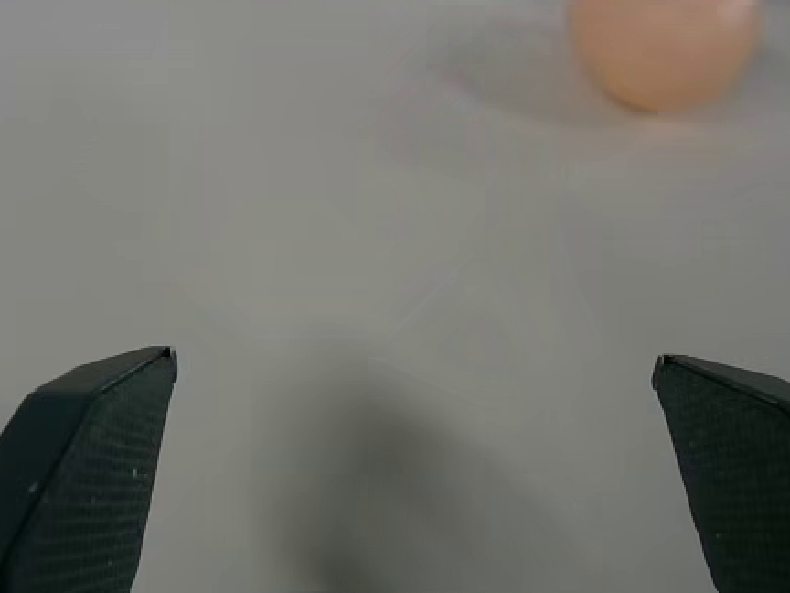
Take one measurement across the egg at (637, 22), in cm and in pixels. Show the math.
Physical size ≈ 4.7 cm
Edge pixels: (567, 22), (759, 22)
Apparent size = 759 - 567 = 192 px
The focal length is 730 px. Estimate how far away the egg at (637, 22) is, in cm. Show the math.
Distance from the camera = focal length * physical size / apparent size = 730 * 4.7 / 192 = 17.9 cm
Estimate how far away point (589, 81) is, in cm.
20.1
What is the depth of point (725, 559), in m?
0.08
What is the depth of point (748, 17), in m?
0.17
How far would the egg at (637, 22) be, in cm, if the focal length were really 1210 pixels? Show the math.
Distance from the camera = focal length * physical size / apparent size = 1210 * 4.7 / 192 = 29.6 cm
